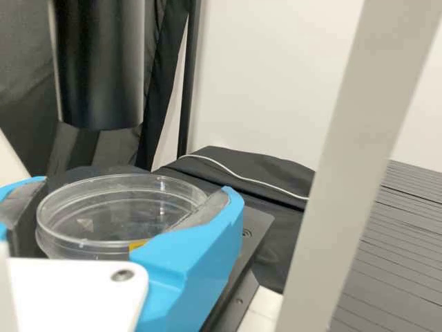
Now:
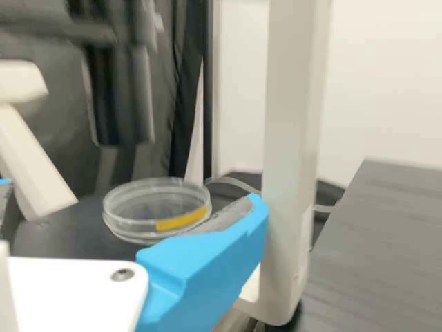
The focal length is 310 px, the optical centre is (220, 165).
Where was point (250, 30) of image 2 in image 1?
out of view
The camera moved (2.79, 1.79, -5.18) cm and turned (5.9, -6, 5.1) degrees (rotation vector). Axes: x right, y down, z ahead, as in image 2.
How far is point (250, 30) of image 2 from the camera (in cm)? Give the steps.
Same point in image 1: out of view, so can't triangulate
Depth ≈ 95.3 cm
